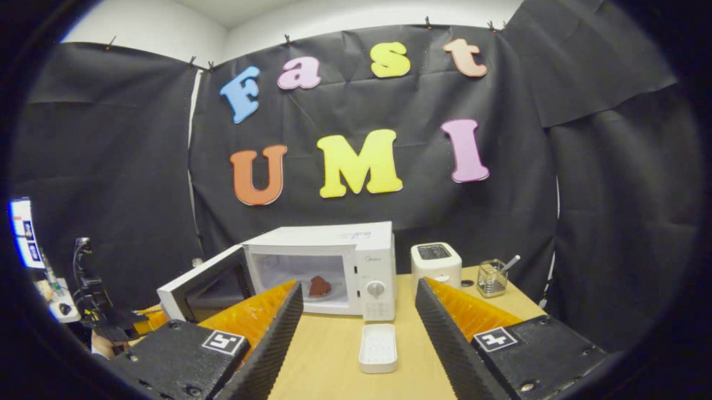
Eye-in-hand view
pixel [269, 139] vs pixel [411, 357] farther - Pixel [269, 139]
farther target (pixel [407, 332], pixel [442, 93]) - Pixel [442, 93]
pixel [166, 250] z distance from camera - 849 mm
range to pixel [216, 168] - 1011 mm
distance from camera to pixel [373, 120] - 954 mm
